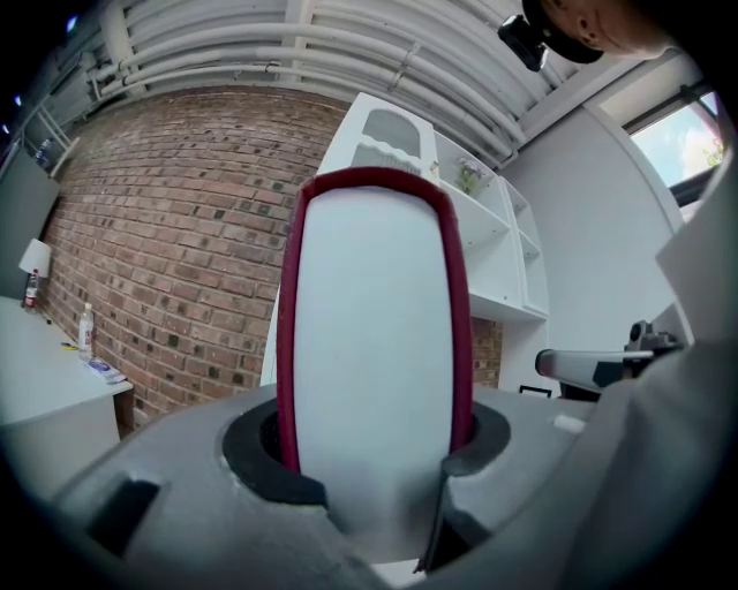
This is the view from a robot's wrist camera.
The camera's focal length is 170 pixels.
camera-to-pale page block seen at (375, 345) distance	51 millimeters
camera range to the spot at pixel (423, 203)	64 millimeters
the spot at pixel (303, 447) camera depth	48 millimeters
